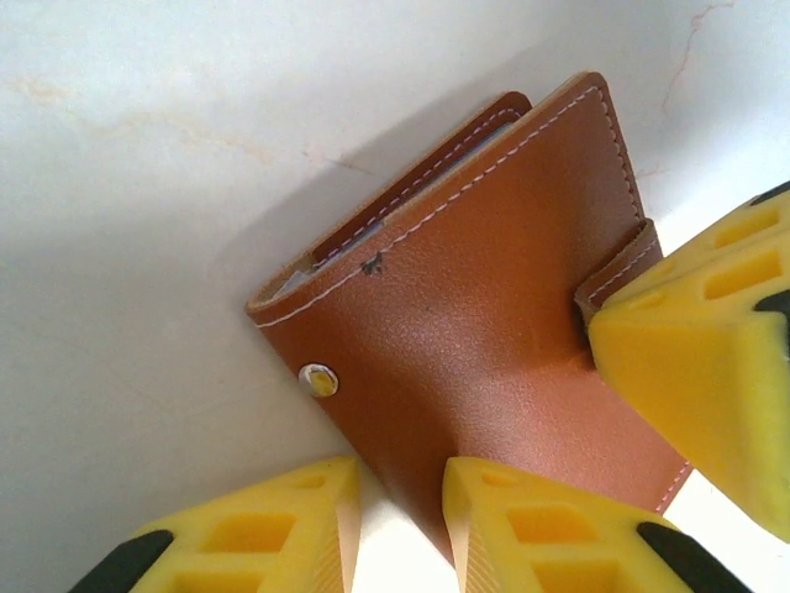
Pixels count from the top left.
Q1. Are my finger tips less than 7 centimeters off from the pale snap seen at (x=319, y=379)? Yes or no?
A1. Yes

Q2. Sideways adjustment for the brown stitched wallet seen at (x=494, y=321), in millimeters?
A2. right: 16

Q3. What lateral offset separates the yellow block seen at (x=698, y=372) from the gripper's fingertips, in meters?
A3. right: 0.041

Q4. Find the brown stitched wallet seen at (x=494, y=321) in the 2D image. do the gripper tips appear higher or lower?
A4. Lower

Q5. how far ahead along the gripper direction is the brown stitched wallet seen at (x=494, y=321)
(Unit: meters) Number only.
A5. 0.009

